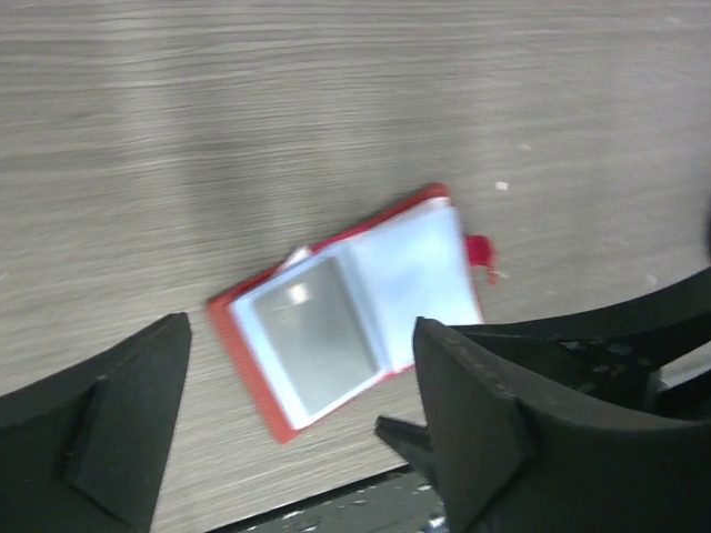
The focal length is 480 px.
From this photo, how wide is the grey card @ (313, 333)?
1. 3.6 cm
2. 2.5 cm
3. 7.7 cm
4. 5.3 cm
4
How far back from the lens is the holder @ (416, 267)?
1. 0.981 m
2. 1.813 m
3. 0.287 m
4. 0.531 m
3
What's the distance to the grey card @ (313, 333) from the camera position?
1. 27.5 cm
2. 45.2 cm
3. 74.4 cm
1
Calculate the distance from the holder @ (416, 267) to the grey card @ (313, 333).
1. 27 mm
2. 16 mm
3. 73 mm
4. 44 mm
3
